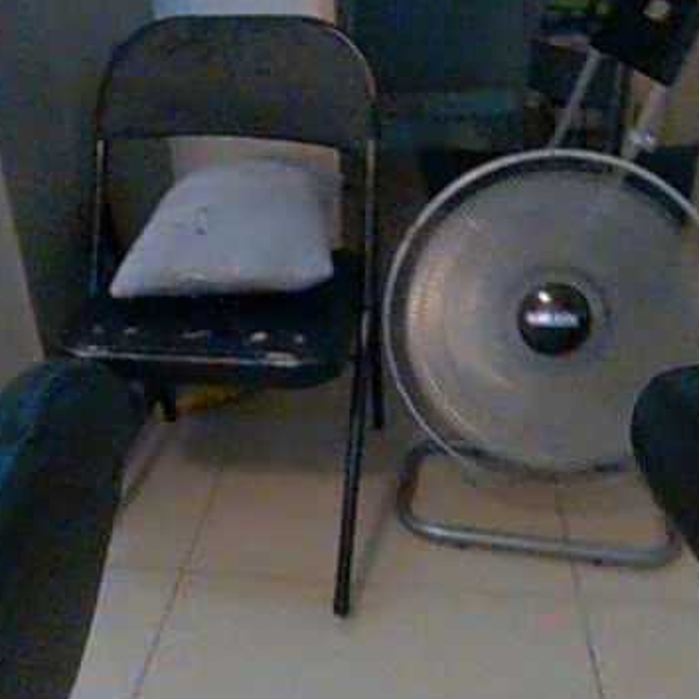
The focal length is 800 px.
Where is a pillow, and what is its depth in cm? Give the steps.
Location: (239, 226)
Edges: (142, 230), (328, 224)
Apparent size = √((328 − 142)² + (230 − 224)²) = 186 px
Physical size ≈ 23.7 cm
Distance = focal length × physical size ÷ apparent size = 800 × 23.7 ÷ 186 = 101.9 cm
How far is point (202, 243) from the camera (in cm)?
98.7
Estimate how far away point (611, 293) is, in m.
1.015
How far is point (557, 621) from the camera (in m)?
1.004
